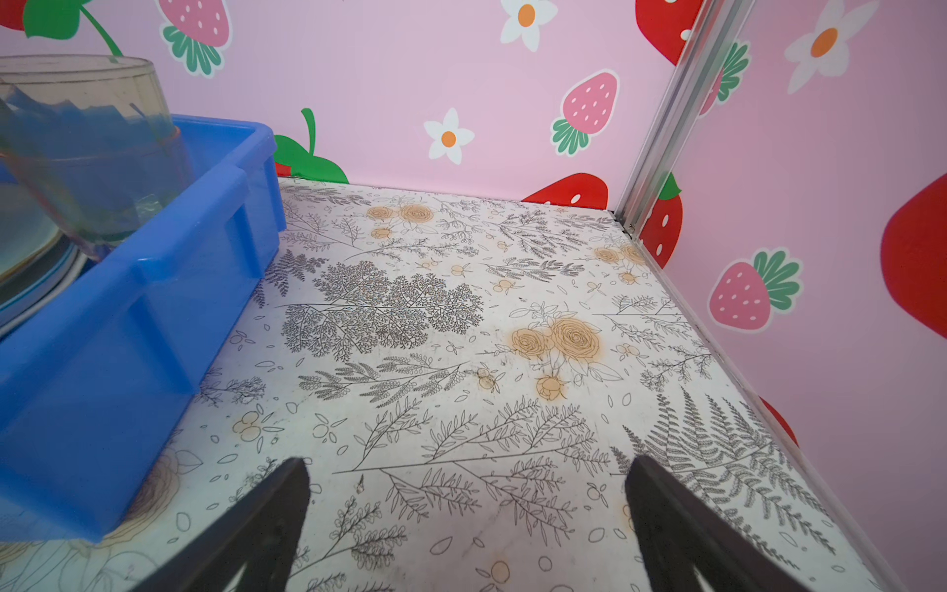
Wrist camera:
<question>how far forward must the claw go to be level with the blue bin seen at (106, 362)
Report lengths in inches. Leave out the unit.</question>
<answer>1.8</answer>
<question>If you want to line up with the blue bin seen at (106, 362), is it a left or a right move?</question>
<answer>left</answer>
